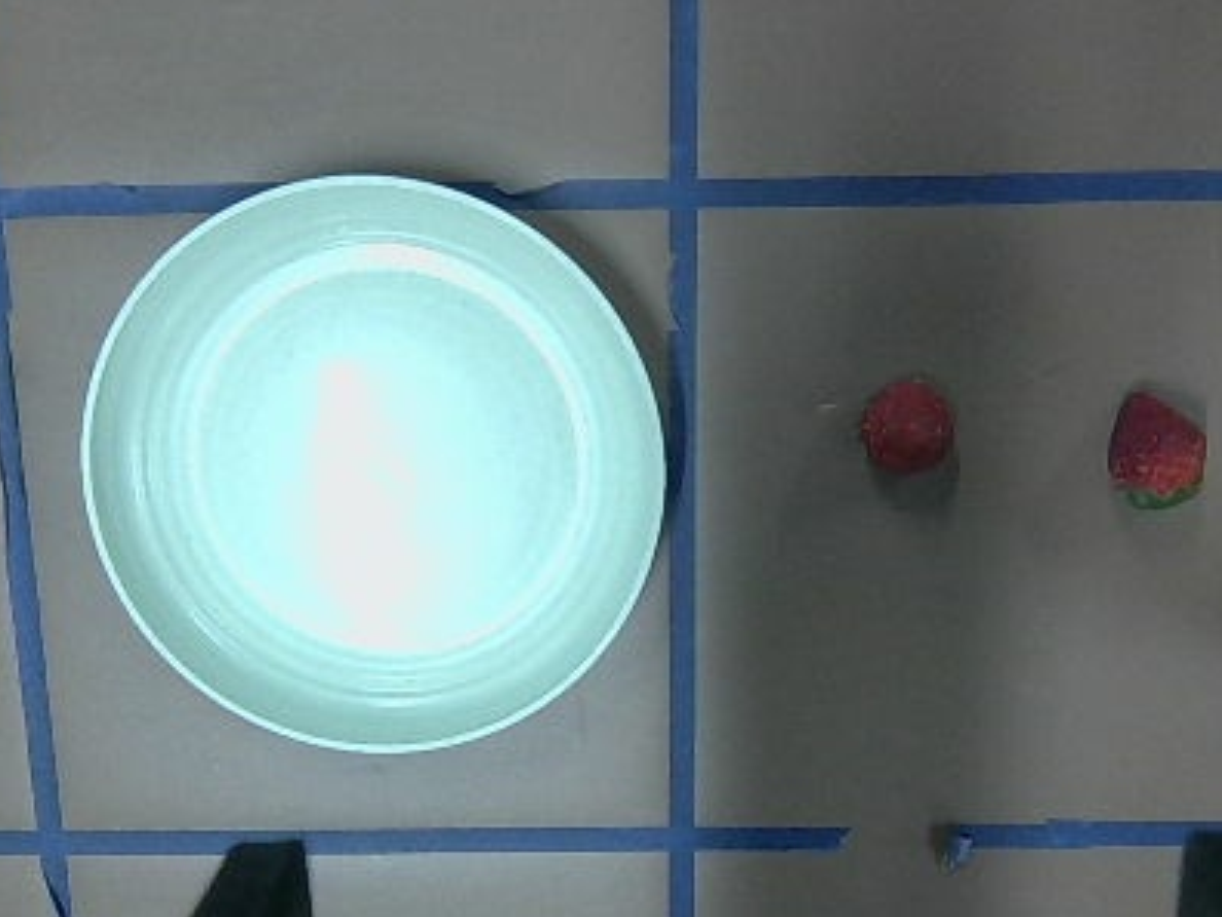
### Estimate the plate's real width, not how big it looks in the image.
19.5 cm.

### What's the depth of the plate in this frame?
50.0 cm.

